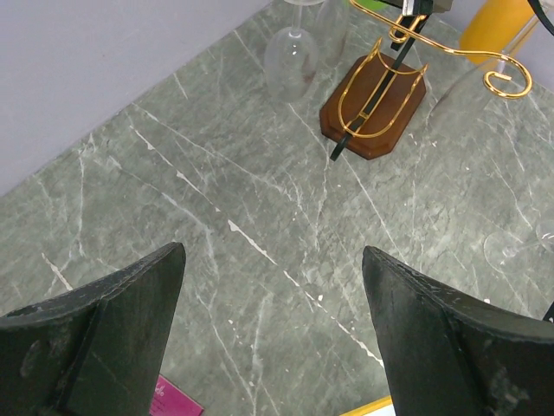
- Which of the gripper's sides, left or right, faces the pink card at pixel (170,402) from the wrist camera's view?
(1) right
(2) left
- 2
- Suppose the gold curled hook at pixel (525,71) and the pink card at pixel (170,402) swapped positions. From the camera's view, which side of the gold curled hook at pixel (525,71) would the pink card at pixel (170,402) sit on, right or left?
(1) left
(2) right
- 2
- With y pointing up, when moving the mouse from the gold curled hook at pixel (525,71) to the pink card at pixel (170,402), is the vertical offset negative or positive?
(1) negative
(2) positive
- 1
